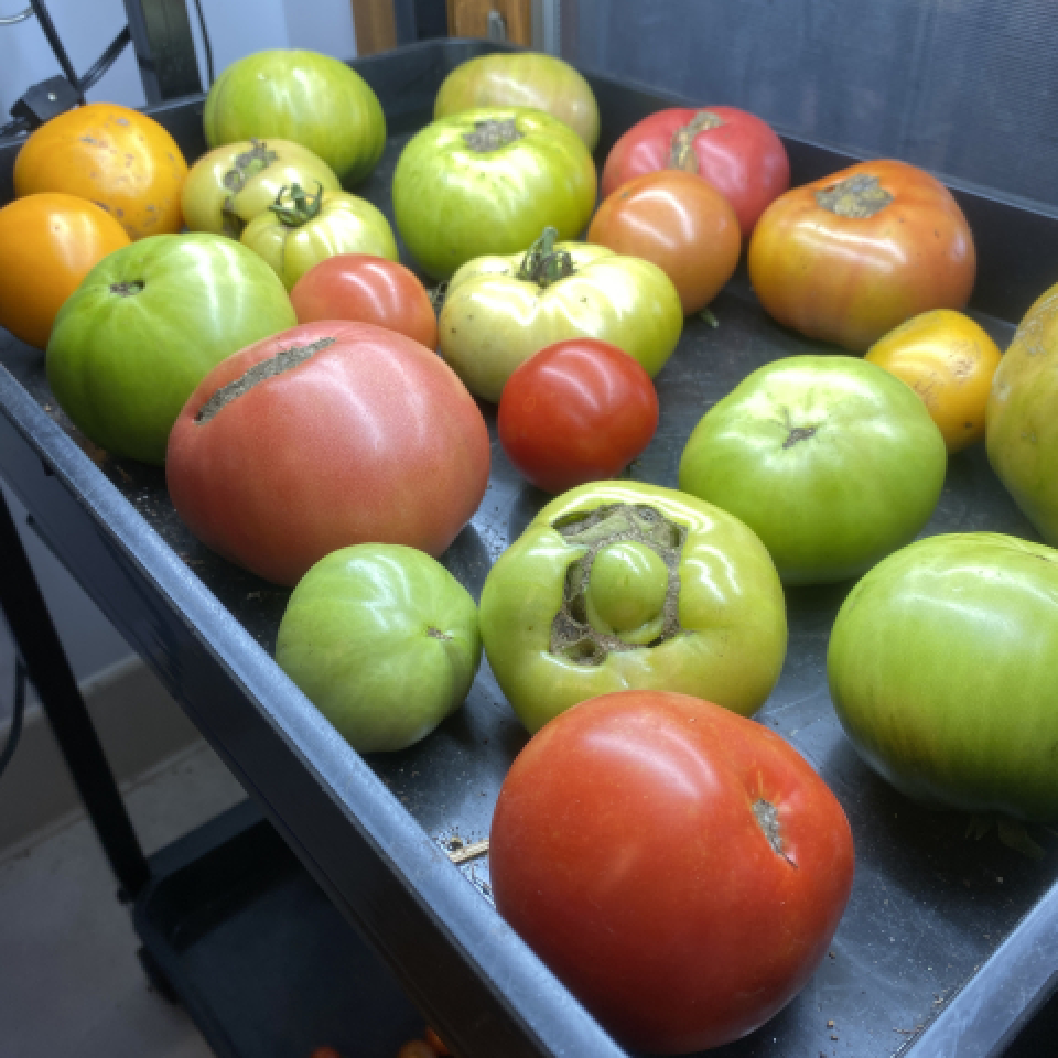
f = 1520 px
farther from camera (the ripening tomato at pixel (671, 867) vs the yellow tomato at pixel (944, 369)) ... the yellow tomato
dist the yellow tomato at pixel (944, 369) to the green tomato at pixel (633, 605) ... 18 cm
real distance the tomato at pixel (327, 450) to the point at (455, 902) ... 18 cm
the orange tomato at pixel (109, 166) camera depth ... 66 cm
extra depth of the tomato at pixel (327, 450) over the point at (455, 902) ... 13 cm
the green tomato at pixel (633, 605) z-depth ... 42 cm
